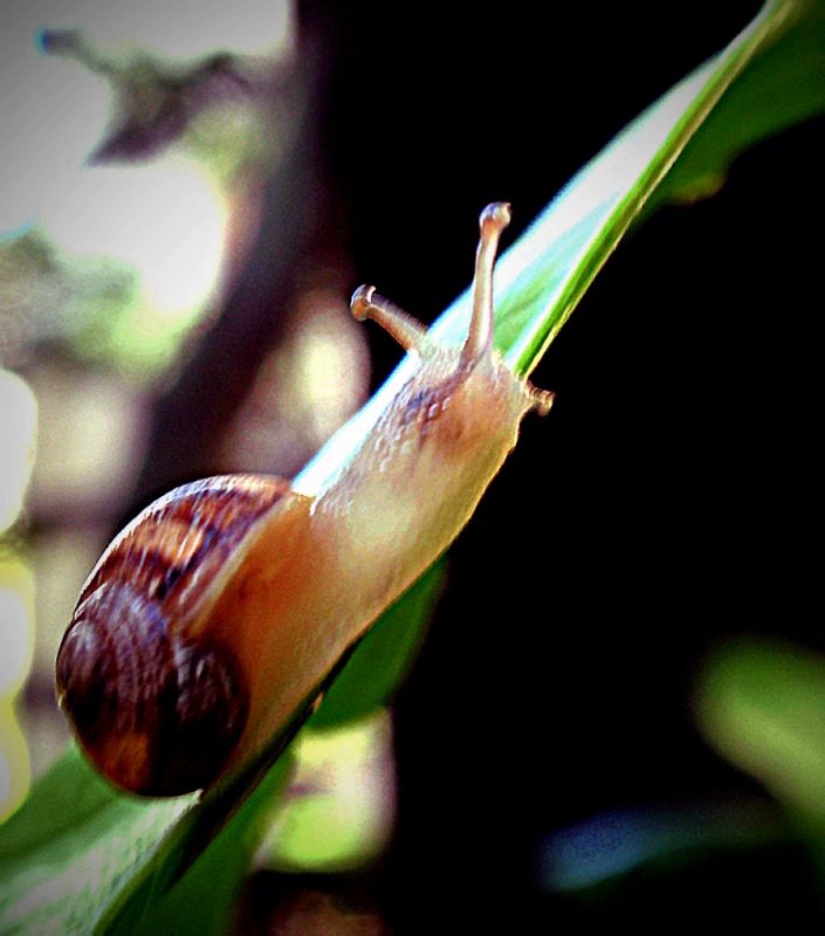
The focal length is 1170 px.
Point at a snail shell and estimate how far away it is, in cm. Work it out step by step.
Pixel: (164, 639)
Opposite edges: (124, 786), (208, 480)
Apparent span = √((208 − 124)² + (786 − 480)²) = 317 px
Physical span ≈ 2.1 cm
Depth = focal length × physical span ÷ apparent span = 1170 × 2.1 ÷ 317 = 7.8 cm
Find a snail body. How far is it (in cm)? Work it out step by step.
Pixel: (281, 568)
Opposite edges: (89, 755), (506, 221)
Apparent span = √((506 − 89)² + (755 − 221)²) = 678 px
Physical span ≈ 4.8 cm
Depth = focal length × physical span ÷ apparent span = 1170 × 4.8 ÷ 678 = 8.3 cm
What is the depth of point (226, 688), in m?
0.08
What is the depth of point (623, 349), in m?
0.11
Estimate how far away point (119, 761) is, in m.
0.08
